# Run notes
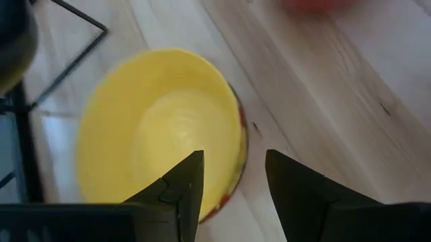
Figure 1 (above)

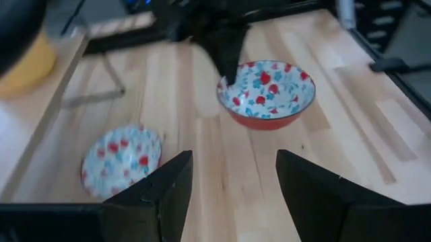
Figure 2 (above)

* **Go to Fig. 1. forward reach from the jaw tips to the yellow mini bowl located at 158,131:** 7.6 cm
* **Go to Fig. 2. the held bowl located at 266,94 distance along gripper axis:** 21.3 cm
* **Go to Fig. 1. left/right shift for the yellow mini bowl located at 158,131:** left 6.0 cm
